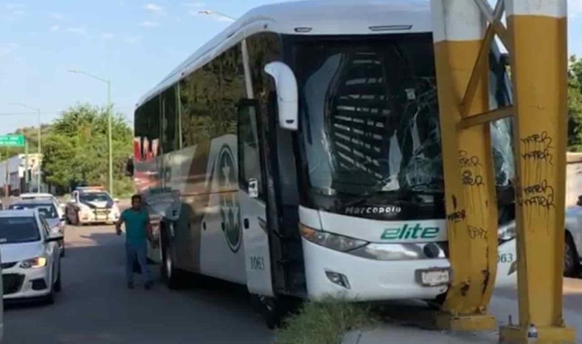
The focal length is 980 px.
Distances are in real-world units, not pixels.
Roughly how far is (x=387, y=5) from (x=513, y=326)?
13.0 feet

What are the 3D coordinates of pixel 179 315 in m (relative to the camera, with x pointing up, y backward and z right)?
(-2.13, -14.51, -1.66)

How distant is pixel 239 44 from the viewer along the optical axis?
1200 cm

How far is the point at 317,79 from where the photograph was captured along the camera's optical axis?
1034 centimetres

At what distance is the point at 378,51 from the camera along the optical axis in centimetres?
1054

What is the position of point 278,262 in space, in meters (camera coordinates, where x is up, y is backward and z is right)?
(-0.98, -10.64, -0.13)

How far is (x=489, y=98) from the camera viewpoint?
10.2 m

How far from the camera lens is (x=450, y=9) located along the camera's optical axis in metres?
9.75

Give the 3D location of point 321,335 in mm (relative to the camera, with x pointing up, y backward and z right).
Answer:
(-1592, -9500, 301)

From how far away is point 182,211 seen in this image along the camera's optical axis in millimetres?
16734

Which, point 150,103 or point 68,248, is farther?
point 68,248

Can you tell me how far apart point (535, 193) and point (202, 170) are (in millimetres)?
7125

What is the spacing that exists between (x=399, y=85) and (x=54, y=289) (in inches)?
342

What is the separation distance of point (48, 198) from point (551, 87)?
28.3m

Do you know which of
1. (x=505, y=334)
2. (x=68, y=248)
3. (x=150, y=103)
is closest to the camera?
(x=505, y=334)

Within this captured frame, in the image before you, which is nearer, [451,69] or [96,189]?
[451,69]

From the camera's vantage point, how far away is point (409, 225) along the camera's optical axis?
9.98 m

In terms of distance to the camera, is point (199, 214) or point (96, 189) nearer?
point (199, 214)

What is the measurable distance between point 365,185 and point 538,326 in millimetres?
2425

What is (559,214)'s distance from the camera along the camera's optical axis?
28.2 feet

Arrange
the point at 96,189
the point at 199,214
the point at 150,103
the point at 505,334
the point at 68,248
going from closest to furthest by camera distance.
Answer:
the point at 505,334
the point at 199,214
the point at 150,103
the point at 68,248
the point at 96,189

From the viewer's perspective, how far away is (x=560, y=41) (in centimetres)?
864

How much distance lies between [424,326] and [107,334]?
167 inches
